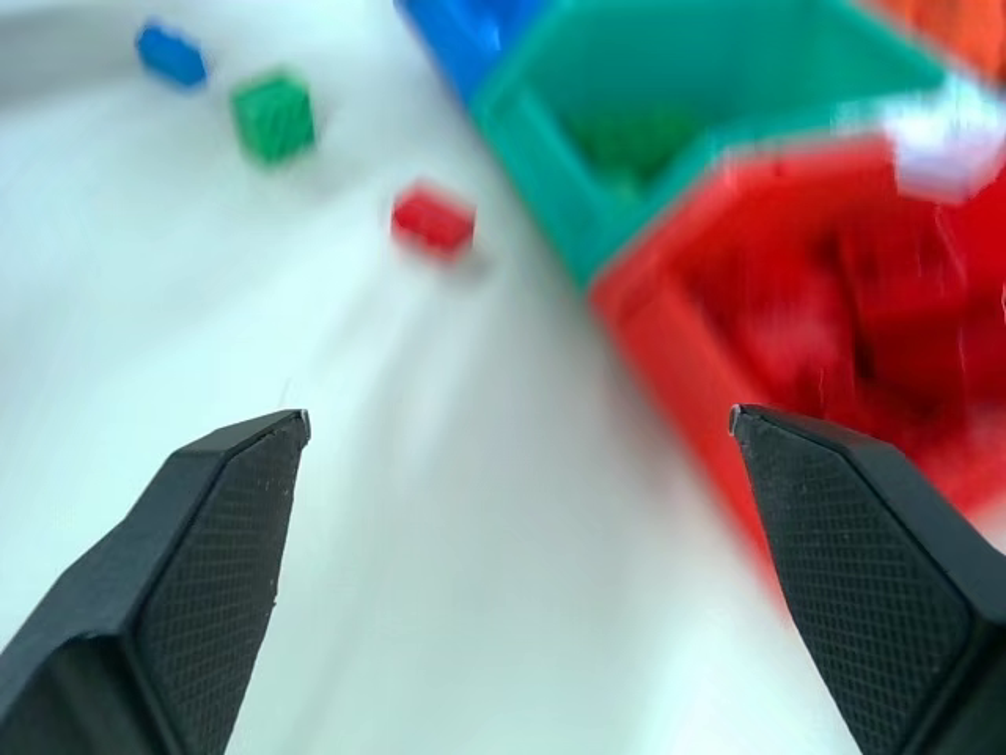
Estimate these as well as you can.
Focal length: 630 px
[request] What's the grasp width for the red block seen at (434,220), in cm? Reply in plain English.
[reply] A gripper closing on the red block seen at (434,220) needs an opening of about 2.4 centimetres.
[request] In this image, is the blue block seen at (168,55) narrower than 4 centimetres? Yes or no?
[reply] yes
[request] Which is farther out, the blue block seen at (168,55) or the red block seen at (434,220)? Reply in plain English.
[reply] Of the blue block seen at (168,55) and the red block seen at (434,220), the camera is farther from the blue block.
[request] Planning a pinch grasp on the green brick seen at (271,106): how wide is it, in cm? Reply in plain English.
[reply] A grasp on the green brick seen at (271,106) requires a jaw opening of about 3.5 centimetres.
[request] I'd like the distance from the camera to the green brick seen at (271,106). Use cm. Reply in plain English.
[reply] The green brick seen at (271,106) appears at a camera distance of 27.5 centimetres.
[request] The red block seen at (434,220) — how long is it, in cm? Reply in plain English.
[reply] At full length, the red block seen at (434,220) measures close to 3.6 centimetres.
